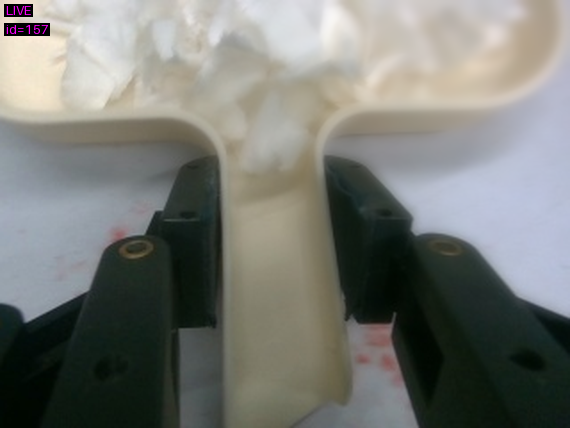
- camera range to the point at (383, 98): 11 cm
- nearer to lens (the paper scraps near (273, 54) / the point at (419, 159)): the paper scraps near (273, 54)
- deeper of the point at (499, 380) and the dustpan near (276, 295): the dustpan near (276, 295)
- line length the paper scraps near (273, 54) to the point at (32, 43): 7 cm
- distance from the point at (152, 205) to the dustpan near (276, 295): 5 cm
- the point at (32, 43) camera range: 11 cm
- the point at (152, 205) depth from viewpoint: 11 cm
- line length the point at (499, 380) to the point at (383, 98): 8 cm
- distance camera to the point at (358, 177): 9 cm
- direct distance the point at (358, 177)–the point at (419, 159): 5 cm
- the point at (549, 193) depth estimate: 13 cm
